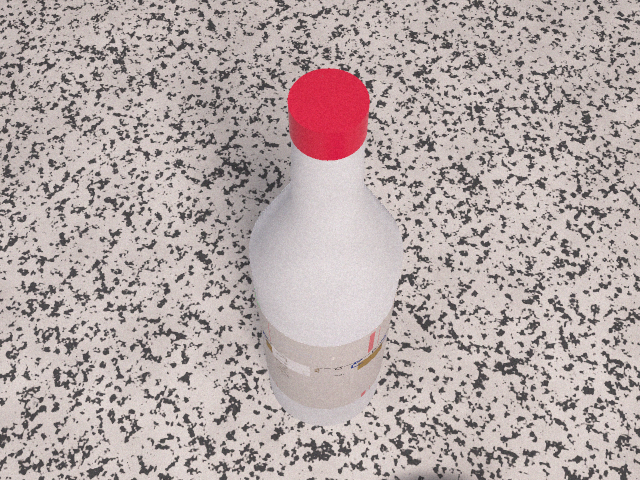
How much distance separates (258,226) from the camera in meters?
0.383

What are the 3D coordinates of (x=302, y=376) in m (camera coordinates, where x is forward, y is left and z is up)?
(0.452, 0.010, -0.078)

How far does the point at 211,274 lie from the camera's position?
590 mm

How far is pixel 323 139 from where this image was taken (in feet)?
0.936

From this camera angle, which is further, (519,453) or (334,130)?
(519,453)

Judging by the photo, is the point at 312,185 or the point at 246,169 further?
the point at 246,169

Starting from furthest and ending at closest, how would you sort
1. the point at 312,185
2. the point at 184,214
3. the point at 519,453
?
the point at 184,214
the point at 519,453
the point at 312,185

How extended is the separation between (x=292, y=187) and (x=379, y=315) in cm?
9.7

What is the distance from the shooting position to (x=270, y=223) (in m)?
0.365

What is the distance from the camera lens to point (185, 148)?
0.644 metres

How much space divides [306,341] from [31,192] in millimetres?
325

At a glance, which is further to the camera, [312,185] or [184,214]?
[184,214]

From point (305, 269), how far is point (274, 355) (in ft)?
0.371

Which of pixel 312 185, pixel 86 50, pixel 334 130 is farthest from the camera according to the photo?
pixel 86 50

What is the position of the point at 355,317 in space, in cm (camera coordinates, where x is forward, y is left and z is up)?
(37.7, -1.7, -3.7)

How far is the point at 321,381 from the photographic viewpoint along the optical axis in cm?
45.3

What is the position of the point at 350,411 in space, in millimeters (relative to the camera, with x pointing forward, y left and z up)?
(520, -20, -112)

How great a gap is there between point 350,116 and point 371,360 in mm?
203

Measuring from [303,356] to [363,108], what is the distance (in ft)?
0.575

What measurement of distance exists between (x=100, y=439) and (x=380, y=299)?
25.6 cm

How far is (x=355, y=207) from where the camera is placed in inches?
13.23

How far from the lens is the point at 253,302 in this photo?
579 millimetres

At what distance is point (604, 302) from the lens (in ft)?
1.901
